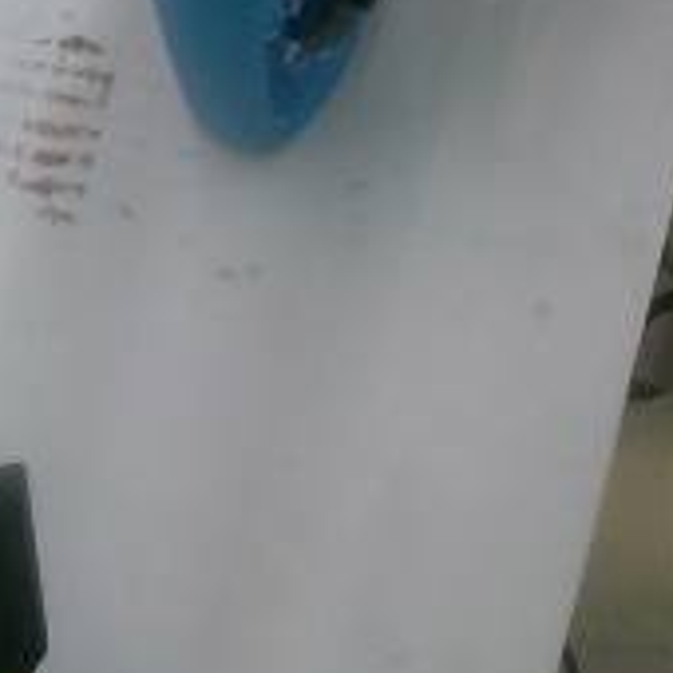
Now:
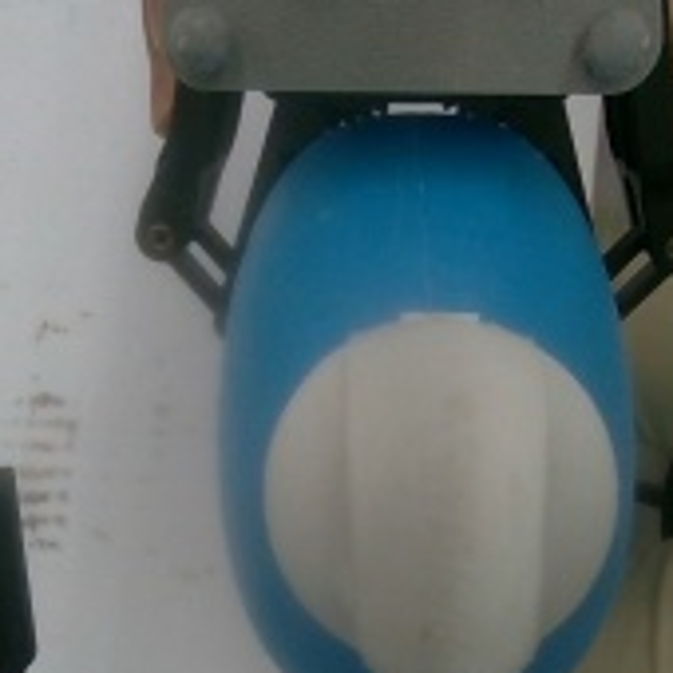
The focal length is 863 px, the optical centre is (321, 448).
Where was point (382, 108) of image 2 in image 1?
moved
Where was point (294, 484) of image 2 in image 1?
moved
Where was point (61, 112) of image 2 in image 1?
out of view
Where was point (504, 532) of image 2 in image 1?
moved
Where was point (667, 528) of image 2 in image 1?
out of view
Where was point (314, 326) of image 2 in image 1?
moved
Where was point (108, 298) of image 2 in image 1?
out of view
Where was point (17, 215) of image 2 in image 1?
out of view
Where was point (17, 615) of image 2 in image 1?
on the gripper
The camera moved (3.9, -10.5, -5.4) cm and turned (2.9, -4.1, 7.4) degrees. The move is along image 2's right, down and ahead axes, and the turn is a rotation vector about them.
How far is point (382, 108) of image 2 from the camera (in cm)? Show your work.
Match in image 1: it moved, so can't triangulate
Estimated depth: about 11.7 cm
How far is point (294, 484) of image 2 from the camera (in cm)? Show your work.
Match in image 1: it moved, so can't triangulate
Estimated depth: about 8.6 cm
